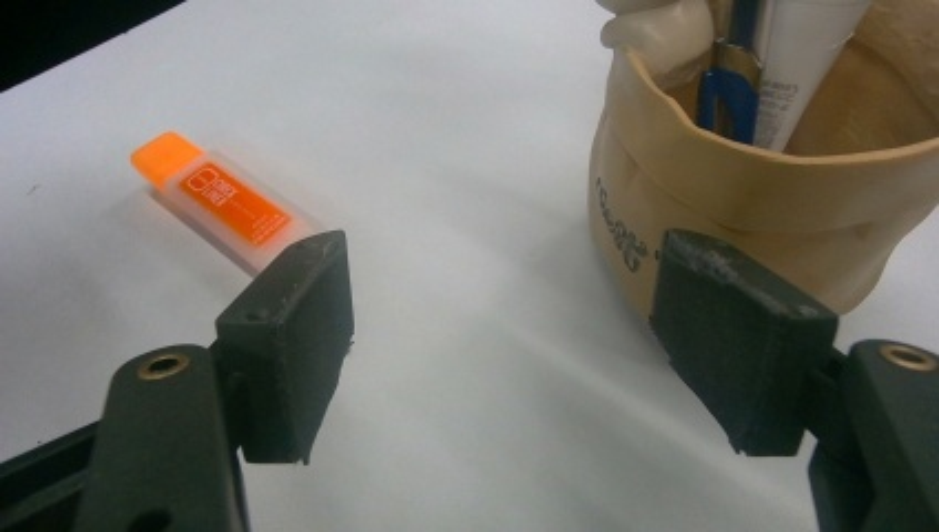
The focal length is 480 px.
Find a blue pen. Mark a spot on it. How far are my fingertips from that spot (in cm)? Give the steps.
Where the fingertips would meet: pixel (506, 294), depth ~ 11.2 cm
Blue pen: pixel (729, 89), depth ~ 11.4 cm
Forward = object depth - fingertip depth = 11.4 - 11.2 = 0.2 cm
Right of the fingertips ~ 5.3 cm
Down from the fingertips ~ -4.8 cm
Total distance = sqrt(forward**2 + right**2 + down**2) = sqrt(0.2**2 + 5.3**2 + (-4.8)**2) = 7.2 cm
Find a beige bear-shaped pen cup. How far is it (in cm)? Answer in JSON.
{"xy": [816, 205], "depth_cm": 8.6}
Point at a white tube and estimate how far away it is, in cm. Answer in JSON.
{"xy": [800, 27], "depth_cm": 10.6}
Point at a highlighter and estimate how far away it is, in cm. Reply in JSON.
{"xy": [235, 213], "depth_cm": 19.3}
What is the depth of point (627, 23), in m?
0.106
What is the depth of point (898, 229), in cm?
9.7
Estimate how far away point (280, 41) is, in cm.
32.3
